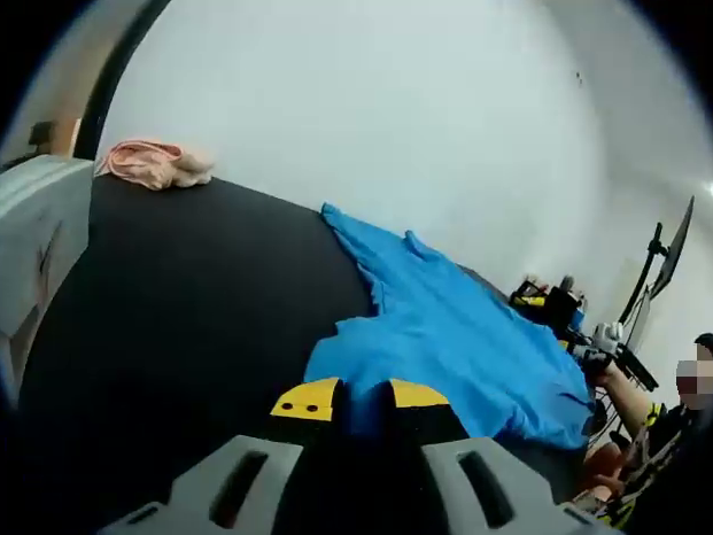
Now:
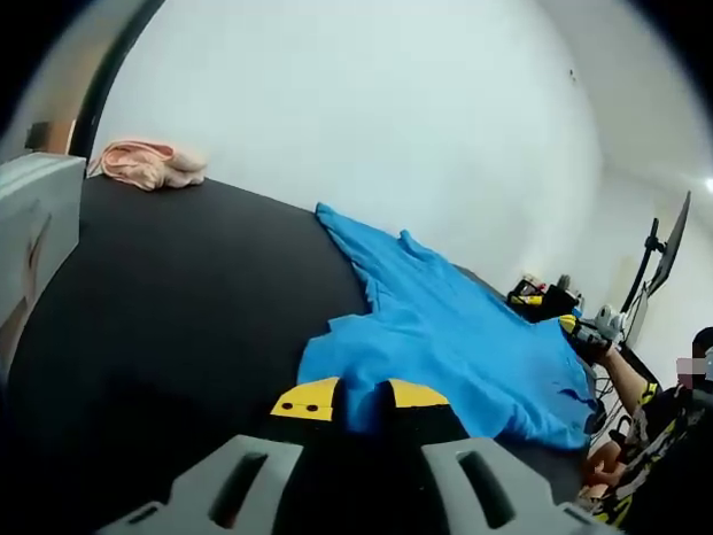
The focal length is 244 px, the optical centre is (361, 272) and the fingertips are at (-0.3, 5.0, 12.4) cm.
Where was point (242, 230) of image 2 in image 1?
[250, 232]
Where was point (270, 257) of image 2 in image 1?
[278, 261]
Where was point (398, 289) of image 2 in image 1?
[403, 291]
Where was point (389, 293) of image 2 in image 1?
[394, 294]
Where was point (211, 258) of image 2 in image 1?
[220, 263]
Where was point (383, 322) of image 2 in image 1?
[388, 324]
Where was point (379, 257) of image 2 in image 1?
[384, 258]
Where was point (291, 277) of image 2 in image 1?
[299, 281]
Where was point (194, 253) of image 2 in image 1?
[203, 257]
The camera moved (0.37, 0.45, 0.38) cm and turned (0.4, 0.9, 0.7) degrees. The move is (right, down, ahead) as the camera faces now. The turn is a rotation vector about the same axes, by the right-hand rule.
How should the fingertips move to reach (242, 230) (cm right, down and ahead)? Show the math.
Same point in image 1: (250, 232)
Lens distortion: small
Corrected for the turn = (250, 232) rotated by (-0.4, -0.9, -0.7) degrees = (245, 235)
Shift in y = 235 - 230 = 5 px, too small to triangulate
Depth: about 26.9 cm
Right of the camera: about -14.4 cm
Down from the camera: about -5.2 cm
Offset = (right, down, depth) - fingertips = (-14.4, -5.2, 26.9) - (-0.3, 5.0, 12.4) = (-14.1, -10.2, 14.5) cm
Would closing now pinch that exact spot? no
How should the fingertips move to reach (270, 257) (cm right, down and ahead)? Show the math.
Same point in image 1: (278, 261)
Lens distortion: small
Corrected for the turn = (278, 261) rotated by (-0.4, -0.9, -0.7) degrees = (274, 264)
Shift in y = 264 - 257 = 7 px, too small to triangulate
Depth: about 23.7 cm
Right of the camera: about -9.3 cm
Down from the camera: about -1.5 cm
Offset = (right, down, depth) - fingertips = (-9.3, -1.5, 23.7) - (-0.3, 5.0, 12.4) = (-9.0, -6.5, 11.3) cm
Would closing now pinch that exact spot? no
